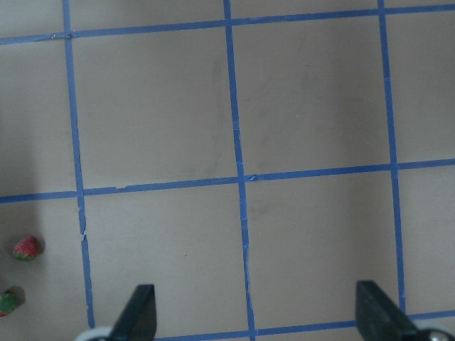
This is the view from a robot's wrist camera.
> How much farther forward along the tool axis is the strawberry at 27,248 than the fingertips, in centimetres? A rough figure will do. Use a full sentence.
In the gripper's forward direction, the gap from the tips to the strawberry at 27,248 measures 30 centimeters.
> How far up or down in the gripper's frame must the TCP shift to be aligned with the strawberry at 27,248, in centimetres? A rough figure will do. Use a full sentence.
In the tool frame, the vertical correction needed to align with the strawberry at 27,248 is 8 centimeters down.
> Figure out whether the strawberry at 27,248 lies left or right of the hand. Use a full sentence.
In this image, the strawberry at 27,248 sits on the gripper's left.
